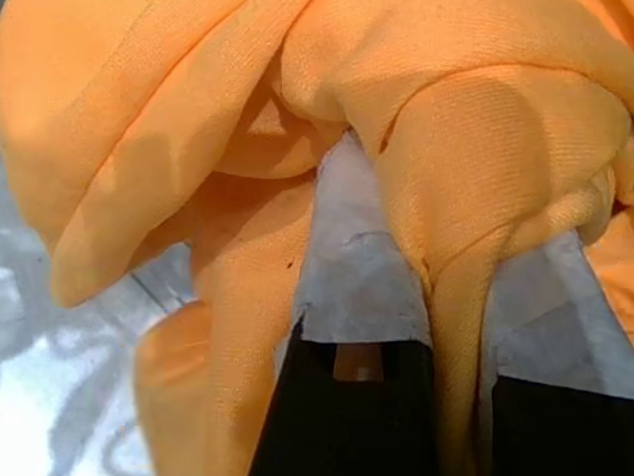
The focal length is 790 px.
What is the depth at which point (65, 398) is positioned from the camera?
27.46 inches

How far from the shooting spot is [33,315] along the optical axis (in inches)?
28.18

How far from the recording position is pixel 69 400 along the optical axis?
2.286 ft

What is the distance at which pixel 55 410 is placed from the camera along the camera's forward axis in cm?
69.4

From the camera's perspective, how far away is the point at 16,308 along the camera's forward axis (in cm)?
71.7
